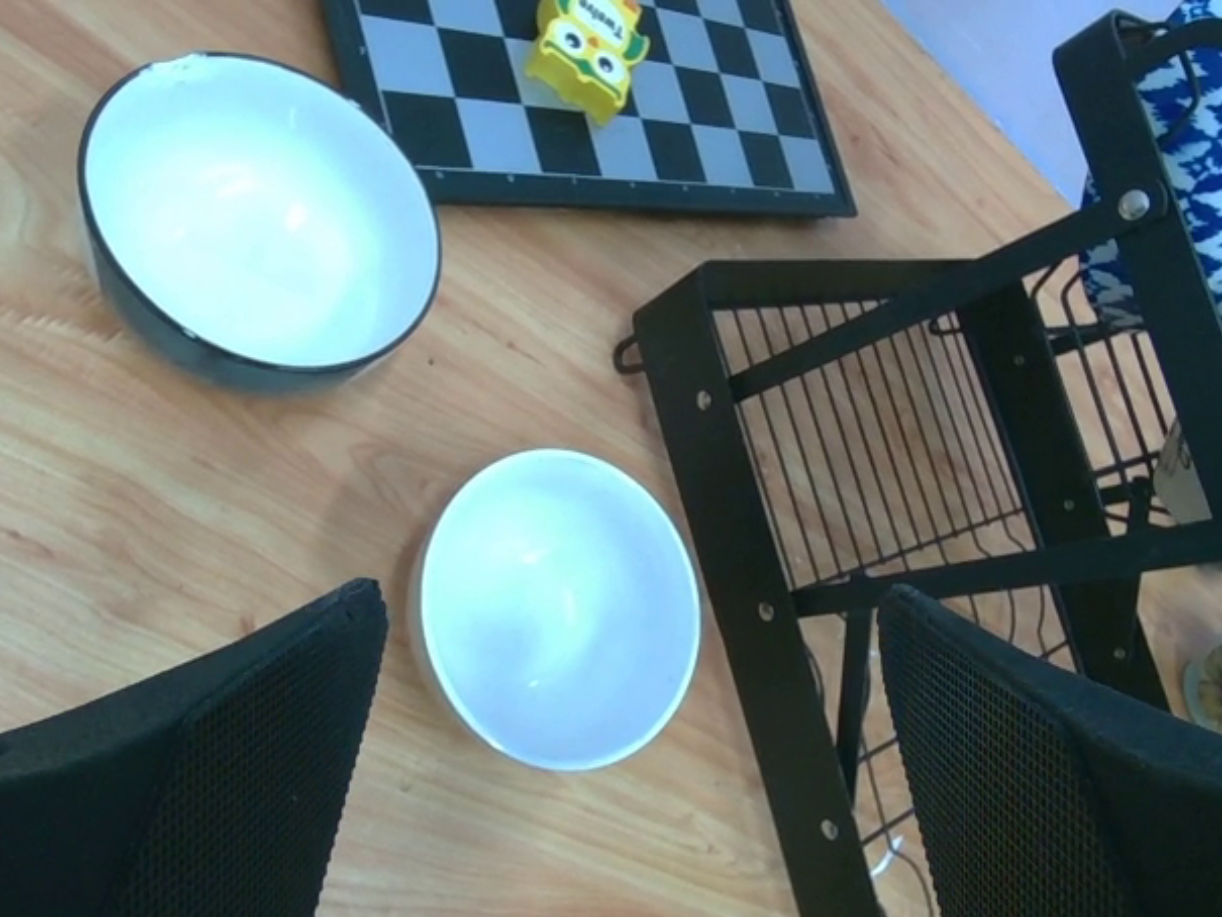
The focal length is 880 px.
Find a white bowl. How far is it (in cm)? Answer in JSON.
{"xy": [554, 586], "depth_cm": 36.3}
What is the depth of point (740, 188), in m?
0.48
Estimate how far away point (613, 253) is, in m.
0.45
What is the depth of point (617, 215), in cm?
45.6
